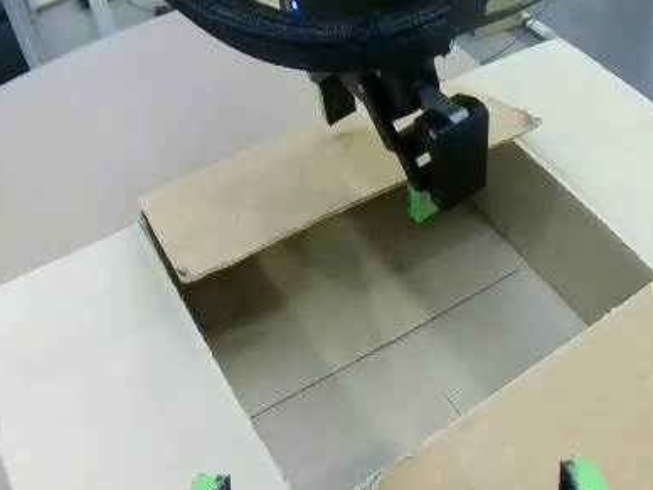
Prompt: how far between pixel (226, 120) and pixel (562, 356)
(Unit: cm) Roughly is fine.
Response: 44 centimeters

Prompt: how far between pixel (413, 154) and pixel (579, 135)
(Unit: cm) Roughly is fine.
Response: 18 centimeters

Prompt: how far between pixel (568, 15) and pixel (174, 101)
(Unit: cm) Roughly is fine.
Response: 221 centimeters

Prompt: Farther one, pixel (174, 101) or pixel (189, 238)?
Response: pixel (174, 101)

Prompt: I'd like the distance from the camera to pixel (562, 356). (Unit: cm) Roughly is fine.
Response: 24 centimeters

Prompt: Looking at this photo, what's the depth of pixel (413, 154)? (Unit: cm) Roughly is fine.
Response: 30 centimeters

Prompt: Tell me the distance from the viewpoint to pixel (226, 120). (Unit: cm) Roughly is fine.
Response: 59 centimeters

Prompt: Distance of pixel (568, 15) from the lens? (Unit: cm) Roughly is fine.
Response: 231 centimeters

